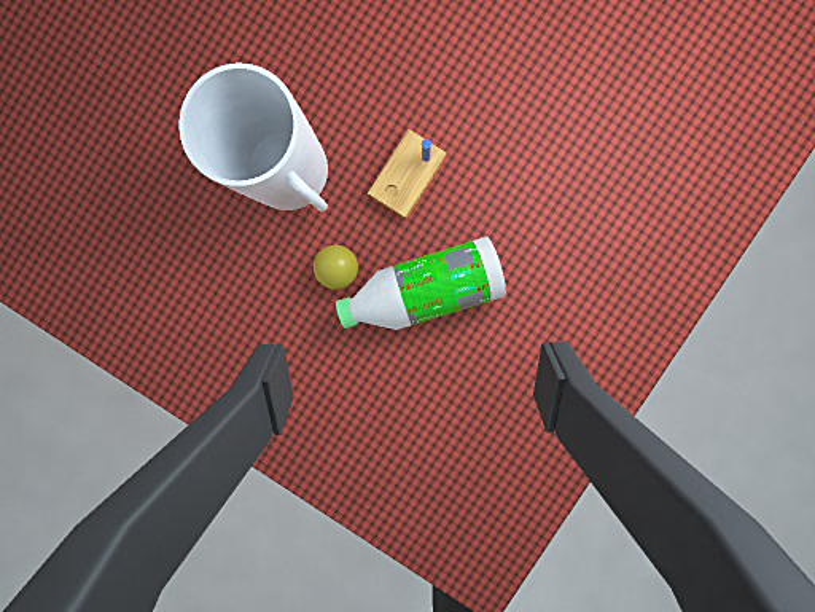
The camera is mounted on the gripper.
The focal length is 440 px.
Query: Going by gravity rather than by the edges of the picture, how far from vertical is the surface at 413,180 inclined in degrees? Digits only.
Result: 90
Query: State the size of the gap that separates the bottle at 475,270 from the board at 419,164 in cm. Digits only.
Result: 5
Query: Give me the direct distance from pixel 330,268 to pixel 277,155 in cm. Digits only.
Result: 15
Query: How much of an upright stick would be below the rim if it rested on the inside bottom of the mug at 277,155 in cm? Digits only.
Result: 12
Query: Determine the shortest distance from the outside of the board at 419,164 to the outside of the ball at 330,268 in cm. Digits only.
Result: 6
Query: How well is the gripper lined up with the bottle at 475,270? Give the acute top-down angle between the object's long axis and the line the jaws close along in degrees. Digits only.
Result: 17
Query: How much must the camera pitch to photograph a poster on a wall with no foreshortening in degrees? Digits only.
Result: 87
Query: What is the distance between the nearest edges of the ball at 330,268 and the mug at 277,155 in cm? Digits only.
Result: 4
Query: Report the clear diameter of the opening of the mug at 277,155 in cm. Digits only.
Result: 9
